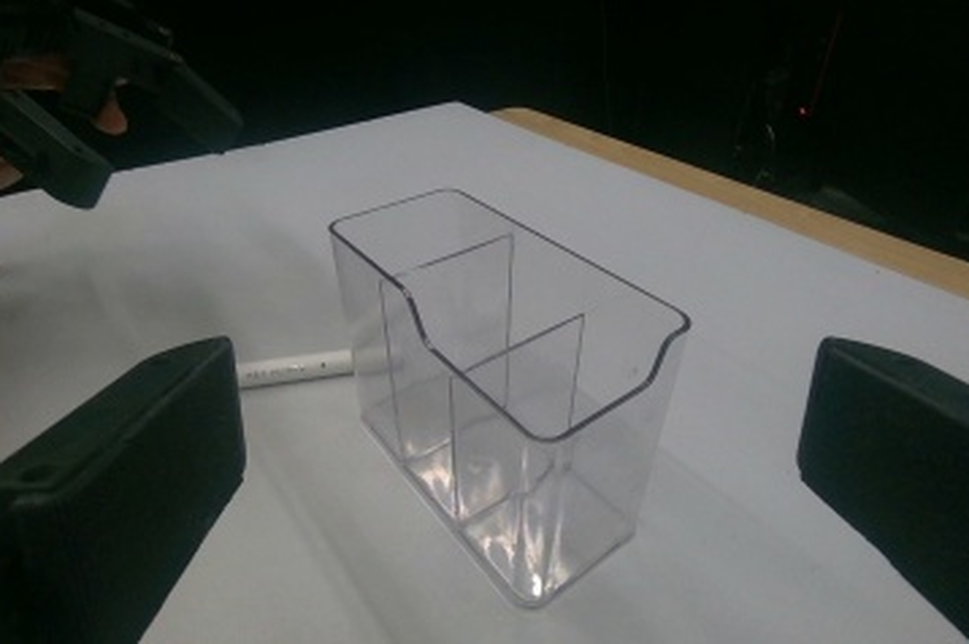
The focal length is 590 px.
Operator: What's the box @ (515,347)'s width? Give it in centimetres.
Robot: 15.0
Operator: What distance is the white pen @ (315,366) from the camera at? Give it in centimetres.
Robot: 30.3
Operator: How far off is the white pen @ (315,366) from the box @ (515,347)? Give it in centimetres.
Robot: 14.0
